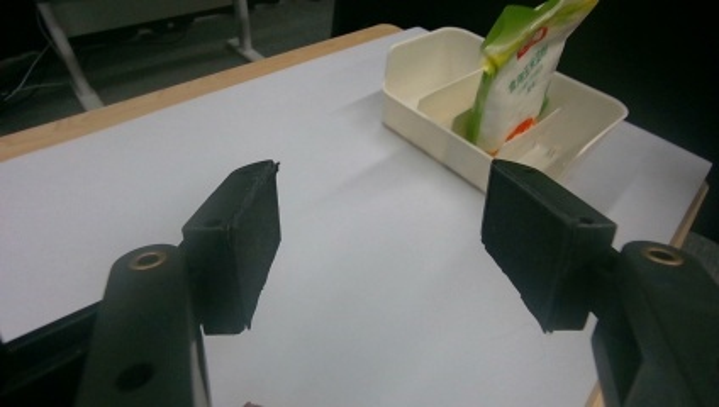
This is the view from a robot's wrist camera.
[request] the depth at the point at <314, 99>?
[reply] Approximately 0.490 m.
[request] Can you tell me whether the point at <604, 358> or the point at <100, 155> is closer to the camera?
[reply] The point at <604, 358> is in front.
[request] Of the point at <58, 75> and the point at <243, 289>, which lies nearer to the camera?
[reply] The point at <243, 289>, it seems.
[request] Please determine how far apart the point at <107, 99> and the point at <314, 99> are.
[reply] roughly 1.469 m
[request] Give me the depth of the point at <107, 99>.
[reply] 1.530 m, roughly.
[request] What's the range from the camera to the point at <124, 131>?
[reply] Maybe 0.403 m.
